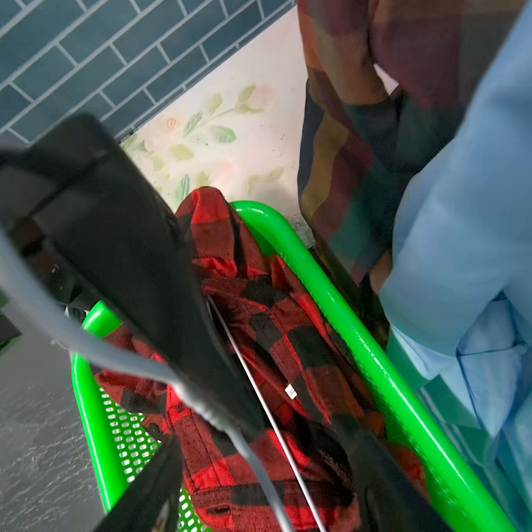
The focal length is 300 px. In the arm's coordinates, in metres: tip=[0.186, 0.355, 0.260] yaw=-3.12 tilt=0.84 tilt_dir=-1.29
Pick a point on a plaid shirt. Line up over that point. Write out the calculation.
Plaid shirt: at (292, 350)
Going straight down, the gripper lands at: (312, 415)
Gap right in the picture ≈ -0.011 m
Gap up in the picture ≈ 0.042 m
Picture right, in the arm's axes = (cos(yaw), sin(yaw)) = (cos(-3.12), sin(-3.12)) = (-1.000, -0.022)
Picture up, in the arm's axes = (-sin(yaw), cos(yaw)) = (0.022, -1.000)
Move = gap right × picture right + gap up × picture up = -0.011 × (-1.000, -0.022) + 0.042 × (0.022, -1.000) = (0.012, -0.042) m
New position = tip + move = (0.186, 0.355) + (0.012, -0.042) = (0.198, 0.313) m
Distance to move = √(0.012² + (-0.042)²) = 0.044 m
Lined up to begin with (within 0.02 m)? 0.044 ≥ 0.02, so no
